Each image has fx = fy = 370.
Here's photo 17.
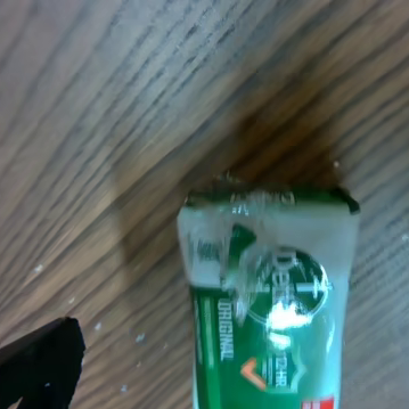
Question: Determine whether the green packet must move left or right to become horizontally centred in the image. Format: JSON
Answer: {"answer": "left"}

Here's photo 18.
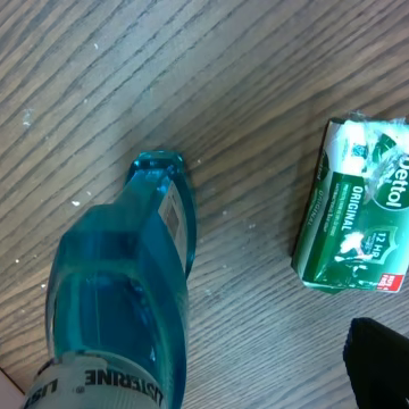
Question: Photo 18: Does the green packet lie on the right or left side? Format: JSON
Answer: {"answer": "right"}

